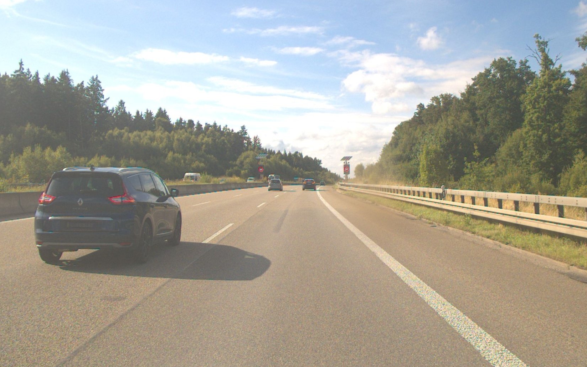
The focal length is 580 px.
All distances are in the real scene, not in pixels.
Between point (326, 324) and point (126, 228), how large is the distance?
4.35 metres

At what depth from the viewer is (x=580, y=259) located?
10.5 meters

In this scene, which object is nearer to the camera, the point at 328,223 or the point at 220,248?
the point at 220,248

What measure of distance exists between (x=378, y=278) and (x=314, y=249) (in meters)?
3.78

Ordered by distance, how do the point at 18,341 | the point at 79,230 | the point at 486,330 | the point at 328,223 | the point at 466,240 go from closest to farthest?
1. the point at 18,341
2. the point at 486,330
3. the point at 79,230
4. the point at 466,240
5. the point at 328,223

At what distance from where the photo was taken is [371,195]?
4397 centimetres

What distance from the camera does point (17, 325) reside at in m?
5.98

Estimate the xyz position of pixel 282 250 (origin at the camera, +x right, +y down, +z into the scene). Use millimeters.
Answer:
(-245, 1382, 12503)

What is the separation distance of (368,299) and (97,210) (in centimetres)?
396

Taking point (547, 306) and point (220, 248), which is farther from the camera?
point (220, 248)

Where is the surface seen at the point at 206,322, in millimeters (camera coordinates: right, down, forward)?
(-917, 1405, 6125)

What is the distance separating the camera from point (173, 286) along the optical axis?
8.28 meters

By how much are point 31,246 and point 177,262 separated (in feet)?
9.75

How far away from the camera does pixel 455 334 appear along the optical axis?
5865mm

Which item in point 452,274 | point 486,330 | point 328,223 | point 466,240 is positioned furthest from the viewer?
point 328,223

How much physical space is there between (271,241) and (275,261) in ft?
11.8

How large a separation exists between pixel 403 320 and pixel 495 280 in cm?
329

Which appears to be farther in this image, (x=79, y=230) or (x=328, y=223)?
(x=328, y=223)

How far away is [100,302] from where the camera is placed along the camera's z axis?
280 inches

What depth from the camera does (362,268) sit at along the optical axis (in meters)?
9.96

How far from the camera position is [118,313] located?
21.5 ft

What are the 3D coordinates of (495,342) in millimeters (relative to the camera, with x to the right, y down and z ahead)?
(1913, 1441, 5429)

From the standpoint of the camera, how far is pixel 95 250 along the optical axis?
8103mm
